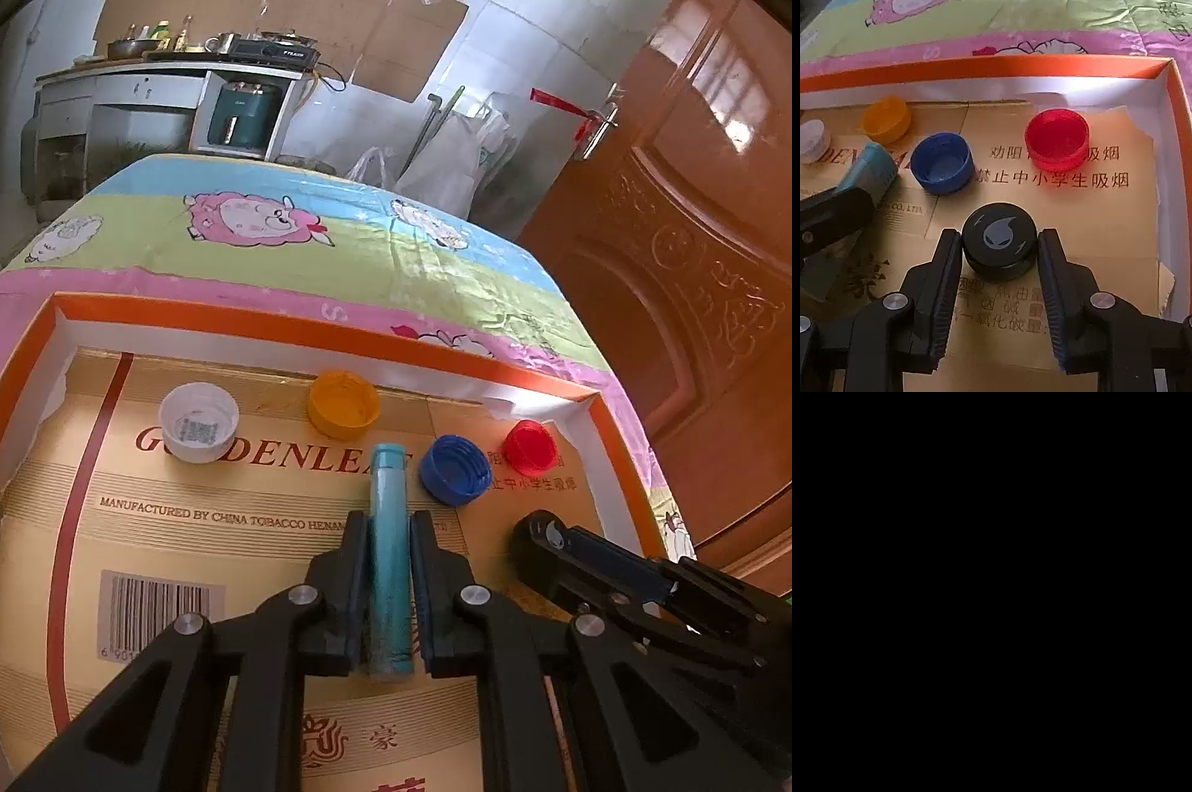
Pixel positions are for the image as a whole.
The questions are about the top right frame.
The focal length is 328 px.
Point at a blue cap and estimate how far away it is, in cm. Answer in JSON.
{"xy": [940, 162], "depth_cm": 15.8}
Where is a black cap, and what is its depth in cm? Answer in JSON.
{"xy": [1000, 240], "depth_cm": 11.9}
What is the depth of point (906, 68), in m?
0.179
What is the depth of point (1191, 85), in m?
0.171
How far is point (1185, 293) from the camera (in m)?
0.095
